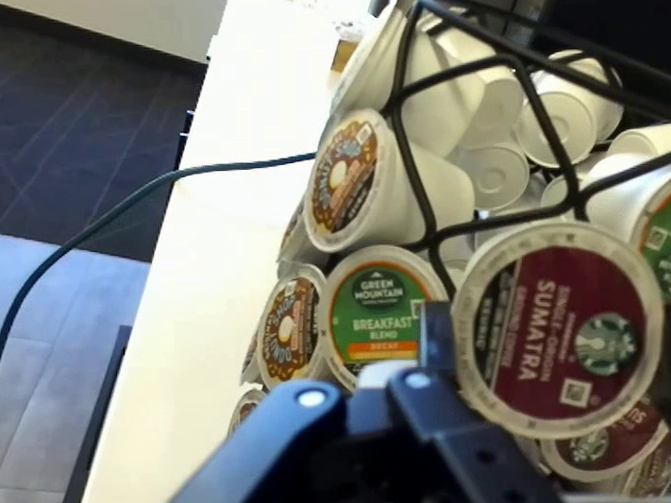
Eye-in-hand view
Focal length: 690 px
Checking: how far is the coffee pod at <557, 331> from my camera right now? Report lengths in centimetres. Roughly is fine.
Around 15 cm.
From this vantage point, how far off is pixel <352, 79>? Report lengths in centimetres. Roughly is fine.
Around 25 cm.
From the camera's point of view, which is nearer: pixel <281, 44> or pixel <92, 112>?
Pixel <281, 44>.
I wonder if pixel <240, 81> is further away from the camera than pixel <63, 499>. Return a boolean.
False
